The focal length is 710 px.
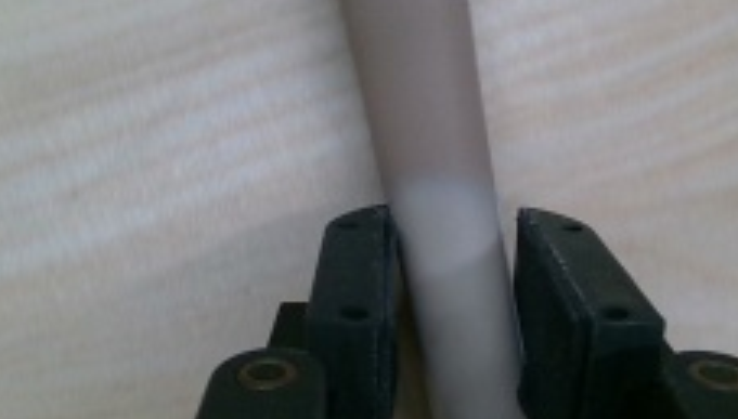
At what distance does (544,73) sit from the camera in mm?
123

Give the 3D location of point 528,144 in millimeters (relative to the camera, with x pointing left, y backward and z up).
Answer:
(-27, -120, 11)

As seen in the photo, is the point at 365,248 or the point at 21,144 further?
the point at 21,144

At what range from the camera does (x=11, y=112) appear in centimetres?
12.3

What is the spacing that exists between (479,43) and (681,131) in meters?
0.038

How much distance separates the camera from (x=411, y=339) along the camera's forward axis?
0.327ft

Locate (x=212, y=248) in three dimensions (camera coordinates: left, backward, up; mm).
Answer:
(25, -117, -7)

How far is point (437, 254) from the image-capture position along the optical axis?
0.093 m

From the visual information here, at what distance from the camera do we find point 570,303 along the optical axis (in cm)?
7.8

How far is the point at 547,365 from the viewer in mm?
83

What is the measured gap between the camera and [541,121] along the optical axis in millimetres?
121

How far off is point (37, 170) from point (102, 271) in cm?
2.1

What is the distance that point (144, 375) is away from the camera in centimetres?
11.3

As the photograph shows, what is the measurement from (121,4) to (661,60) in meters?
0.094

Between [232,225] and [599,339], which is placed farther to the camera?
[232,225]

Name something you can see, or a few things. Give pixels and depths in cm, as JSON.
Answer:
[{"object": "handle", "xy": [443, 89], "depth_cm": 9.4}]

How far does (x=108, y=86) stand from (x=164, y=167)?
0.68 inches
